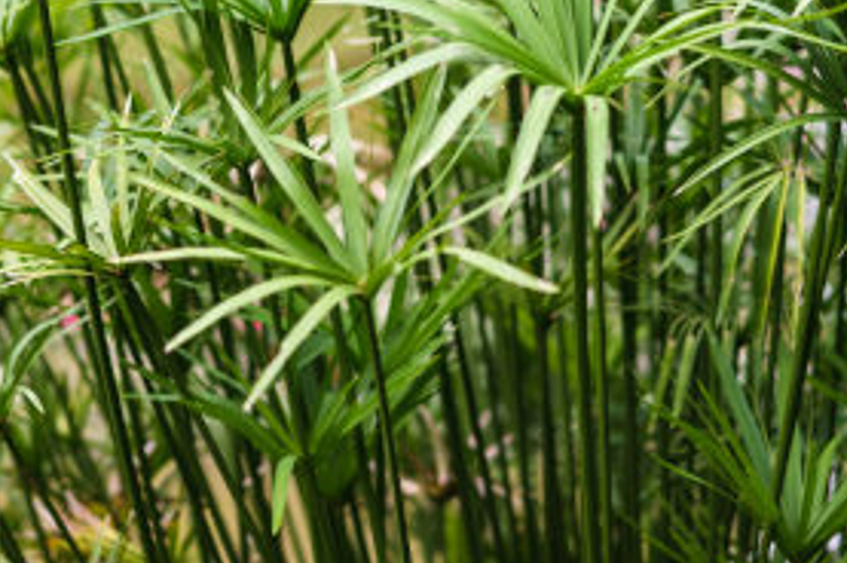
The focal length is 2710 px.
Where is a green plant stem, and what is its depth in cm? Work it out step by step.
Pixel: (811, 304)
Edge pixels: (775, 494), (842, 126)
Span in pixels = sqrt((842 - 775)^2 + (494 - 126)^2) = 374 px
Real span: about 27.0 cm
Depth = focal length * real span / span in pixels = 2710 * 27.0 / 374 = 195.6 cm
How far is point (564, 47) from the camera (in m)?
1.834
